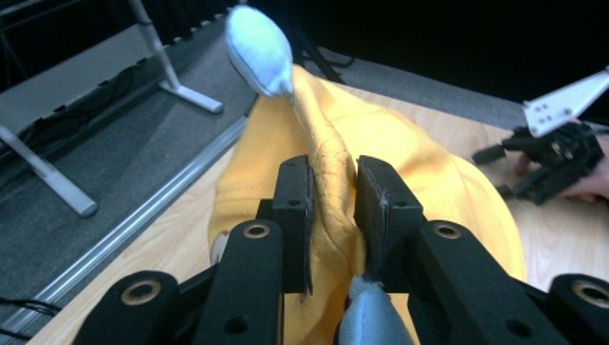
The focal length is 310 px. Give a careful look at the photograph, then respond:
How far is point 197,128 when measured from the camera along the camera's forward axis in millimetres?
1519

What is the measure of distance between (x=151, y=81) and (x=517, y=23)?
6.010 feet

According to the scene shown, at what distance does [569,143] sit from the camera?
13.03 inches

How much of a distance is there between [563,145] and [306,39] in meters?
1.31

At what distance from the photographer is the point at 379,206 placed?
0.253ft

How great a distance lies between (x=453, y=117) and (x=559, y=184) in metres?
0.22

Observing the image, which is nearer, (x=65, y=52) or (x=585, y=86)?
(x=585, y=86)

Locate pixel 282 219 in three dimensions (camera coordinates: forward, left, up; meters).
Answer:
(0.076, 0.005, -0.011)

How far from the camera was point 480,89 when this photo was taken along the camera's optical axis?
1385mm

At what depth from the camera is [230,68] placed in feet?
6.04

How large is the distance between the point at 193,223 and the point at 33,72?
1.51 m

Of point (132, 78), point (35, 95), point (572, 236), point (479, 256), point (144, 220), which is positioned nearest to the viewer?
point (479, 256)

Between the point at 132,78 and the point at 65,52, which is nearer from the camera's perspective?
the point at 65,52

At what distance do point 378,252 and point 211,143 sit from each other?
144.6 cm

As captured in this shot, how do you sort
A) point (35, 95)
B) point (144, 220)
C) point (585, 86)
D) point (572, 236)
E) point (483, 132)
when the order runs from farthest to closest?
point (35, 95), point (144, 220), point (483, 132), point (572, 236), point (585, 86)

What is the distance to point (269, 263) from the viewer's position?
6.1 cm

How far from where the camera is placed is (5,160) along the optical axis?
4.920ft

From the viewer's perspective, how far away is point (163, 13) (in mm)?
1833

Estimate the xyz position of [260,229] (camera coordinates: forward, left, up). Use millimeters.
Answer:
(73, 10, -13)

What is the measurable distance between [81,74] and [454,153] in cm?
159.1

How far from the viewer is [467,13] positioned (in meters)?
1.22

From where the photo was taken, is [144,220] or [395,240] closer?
[395,240]

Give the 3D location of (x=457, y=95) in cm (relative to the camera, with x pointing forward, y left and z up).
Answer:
(140.5, -69.2, 34.9)
